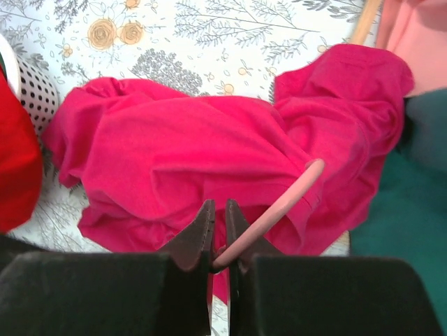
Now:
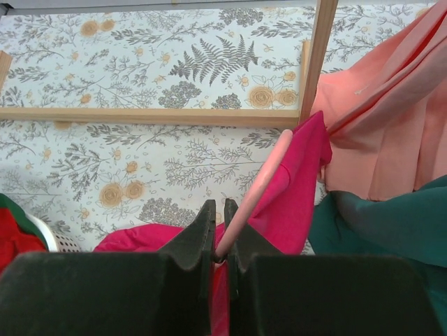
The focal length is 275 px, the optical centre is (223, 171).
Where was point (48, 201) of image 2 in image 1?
[24, 26]
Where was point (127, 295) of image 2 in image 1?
on the gripper
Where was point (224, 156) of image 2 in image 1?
[257, 11]
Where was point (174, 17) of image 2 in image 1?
out of view
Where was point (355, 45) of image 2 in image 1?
out of view
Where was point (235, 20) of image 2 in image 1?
out of view
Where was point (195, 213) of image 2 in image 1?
[201, 79]
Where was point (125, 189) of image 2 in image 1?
[120, 29]
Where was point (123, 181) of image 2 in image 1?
[119, 19]
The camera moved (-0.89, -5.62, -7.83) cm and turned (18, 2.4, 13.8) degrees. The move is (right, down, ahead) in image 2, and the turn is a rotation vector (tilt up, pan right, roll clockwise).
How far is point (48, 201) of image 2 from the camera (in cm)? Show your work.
Match in image 1: (24, 26)
Lens distortion: small
Without the rotation = (24, 26) rotated by (-18, -2.4, -13.8) degrees = (5, 168)
Shift in x = 5 - 48 = -43 px
Pixels from centre = 5 - 223 = -218 px
Depth = (focal length * move right - pixels from centre * move ahead) / shift = (275 * (-0.89) - (-218) * (-7.83)) / (-43) = (-244.75 - 1706.94) / (-43) = -1951.69 / (-43) = 45.4 cm
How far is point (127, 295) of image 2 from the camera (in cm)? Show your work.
Match in image 1: it moves with the camera, so can't triangulate
Depth by eye: about 3.1 cm
